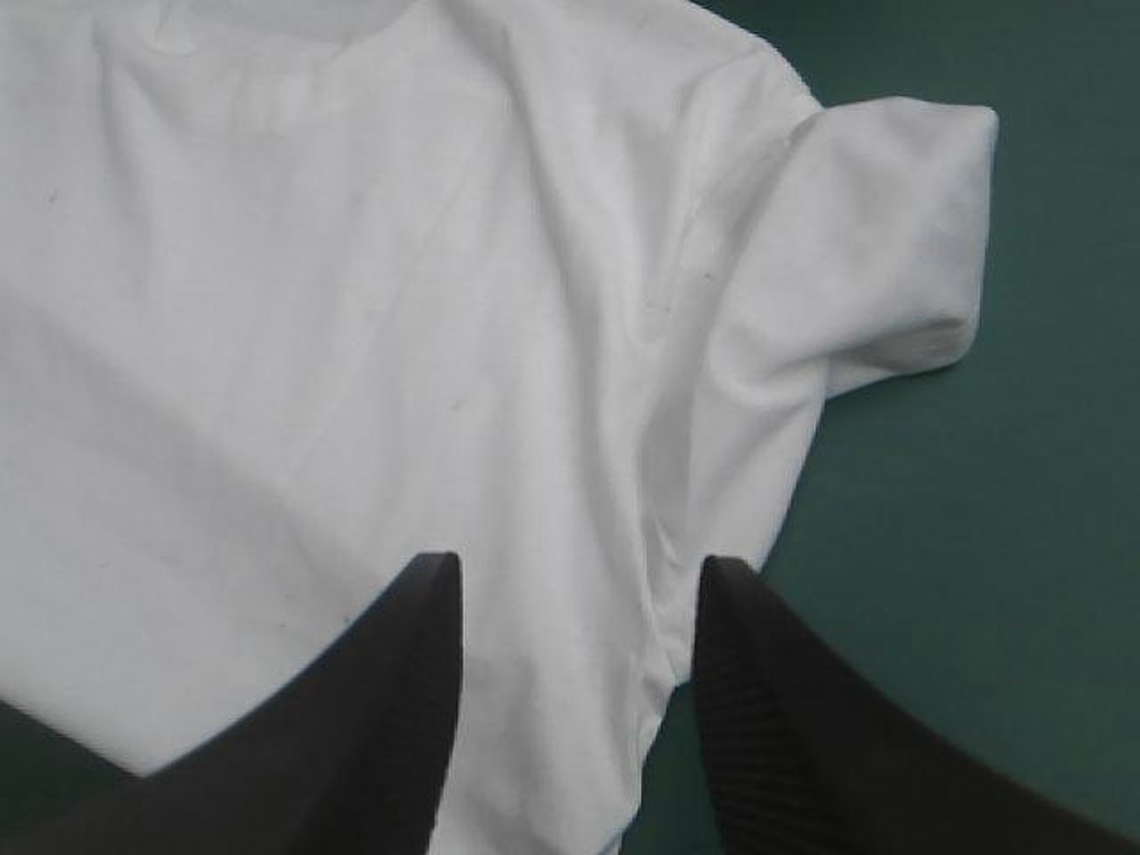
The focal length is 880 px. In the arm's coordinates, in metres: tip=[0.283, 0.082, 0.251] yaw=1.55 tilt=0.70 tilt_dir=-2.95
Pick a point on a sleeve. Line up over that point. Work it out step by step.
Sleeve: at (891, 234)
Spot straight below the gripper: (656, 651)
Offset right in the image ≈ 0.076 m
Offset up in the image ≈ 0.124 m
Image right, in the arm's axes = (cos(yaw), sin(yaw)) = (cos(1.55), sin(1.55)) = (0.021, 1.000)
Image up, in the arm's axes = (-sin(yaw), cos(yaw)) = (-1.000, 0.021)
Move = offset right · image right + offset up · image up = 0.076 · (0.021, 1.000) + 0.124 · (-1.000, 0.021) = (-0.122, 0.079) m
New position = tip + move = (0.283, 0.082) + (-0.122, 0.079) = (0.161, 0.161) m
Distance to move = √((-0.122)² + 0.079²) = 0.145 m
Lined up to begin with (within 0.02 m)? 0.145 ≥ 0.02, so no
